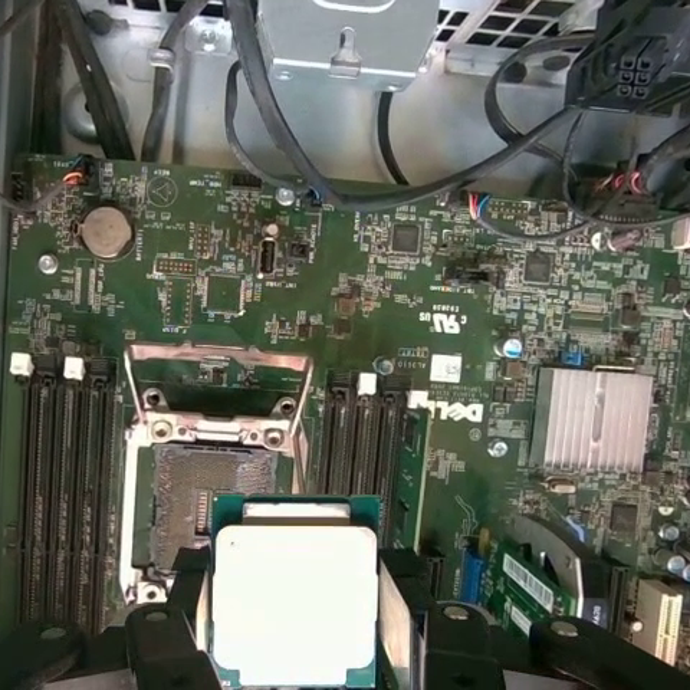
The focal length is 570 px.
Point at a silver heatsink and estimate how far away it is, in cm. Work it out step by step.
Position in the image: (588, 420)
Edge pixels: (535, 420), (647, 425)
Size in pixels = sqrt((647 - 535)^2 + (425 - 420)^2) = 112 px
Actual size ≈ 4.7 cm
Depth = focal length * actual size / size in pixels = 570 * 4.7 / 112 = 23.9 cm
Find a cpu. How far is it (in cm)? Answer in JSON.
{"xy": [292, 601], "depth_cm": 14.4}
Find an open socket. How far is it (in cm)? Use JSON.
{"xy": [193, 496], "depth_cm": 24.1}
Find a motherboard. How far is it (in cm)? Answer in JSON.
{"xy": [236, 288], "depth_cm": 24.0}
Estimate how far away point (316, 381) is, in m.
0.24
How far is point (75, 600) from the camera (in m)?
0.24
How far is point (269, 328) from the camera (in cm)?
24.1
